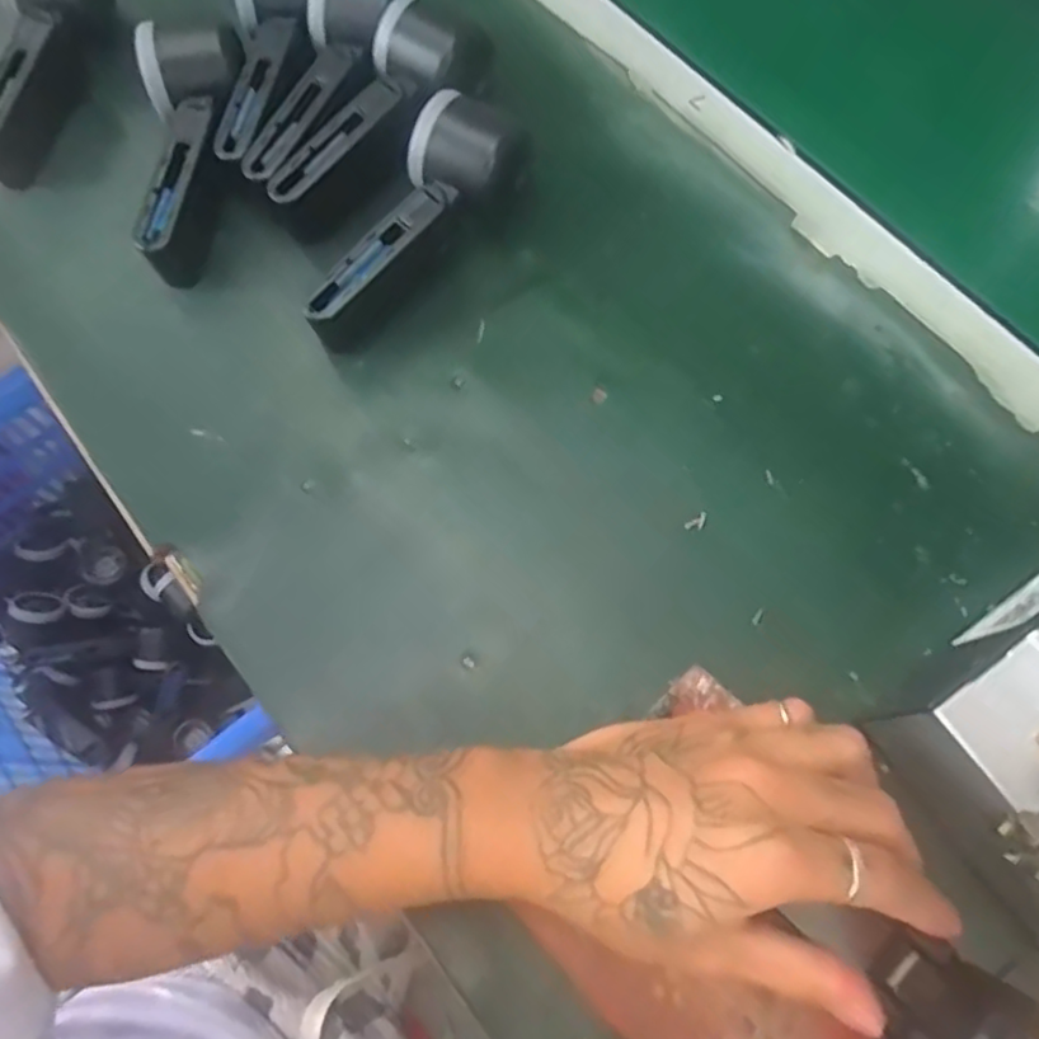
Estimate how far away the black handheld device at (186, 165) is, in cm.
46.2
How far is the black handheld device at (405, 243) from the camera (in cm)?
44.1
